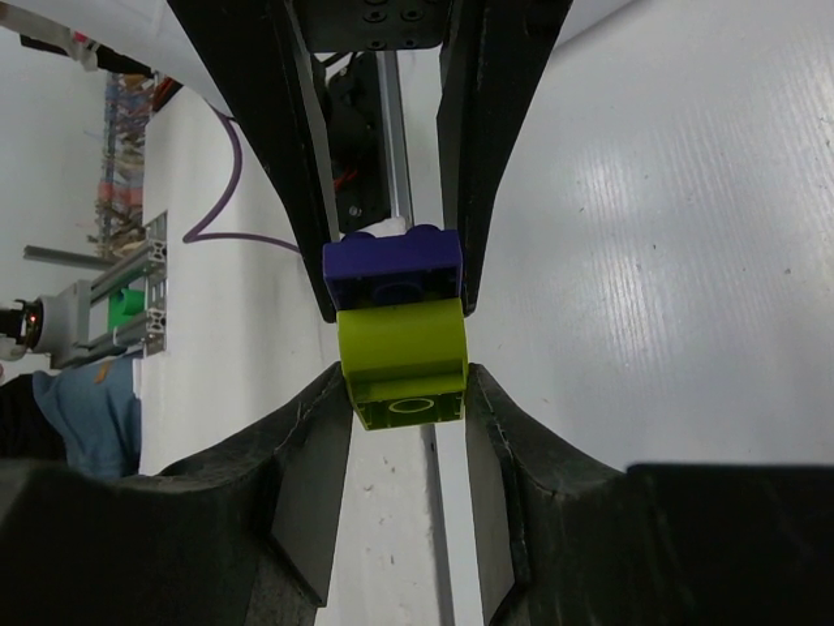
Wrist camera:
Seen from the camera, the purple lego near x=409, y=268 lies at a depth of 11.3 centimeters.
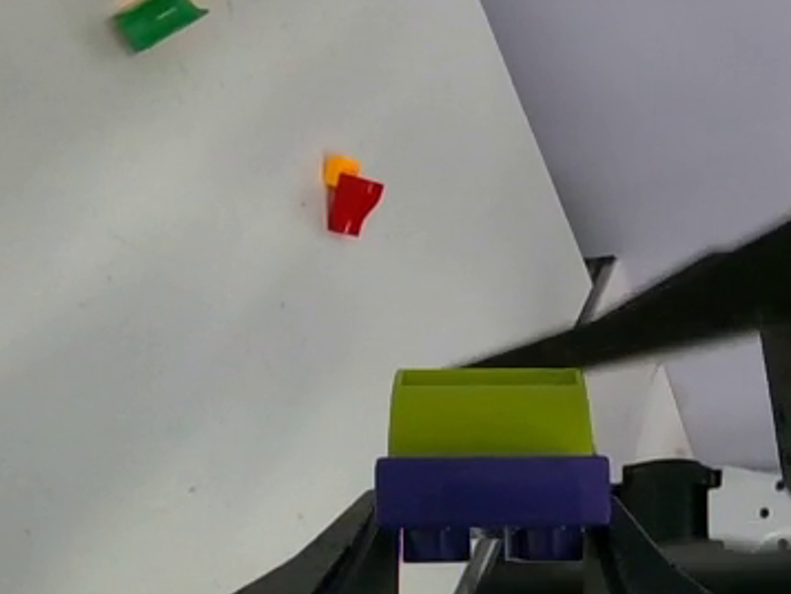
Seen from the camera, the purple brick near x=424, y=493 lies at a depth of 12.1 centimeters.
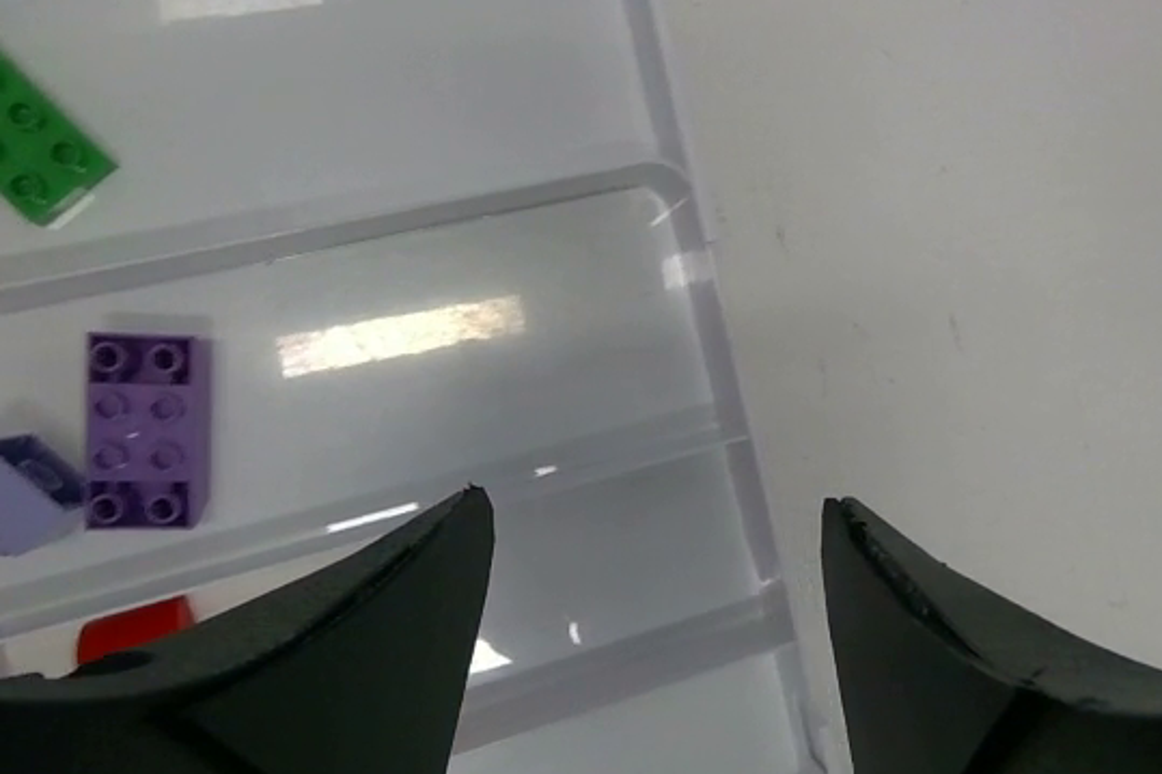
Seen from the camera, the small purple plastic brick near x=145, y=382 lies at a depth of 27.0 centimeters.
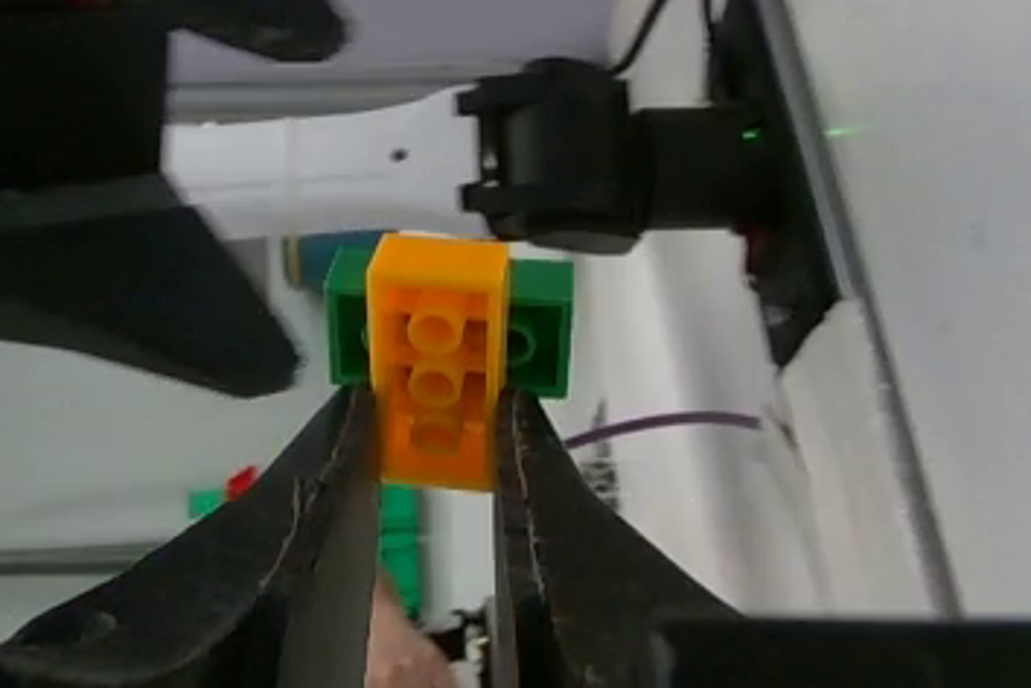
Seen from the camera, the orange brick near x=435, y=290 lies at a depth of 13.6 centimeters.
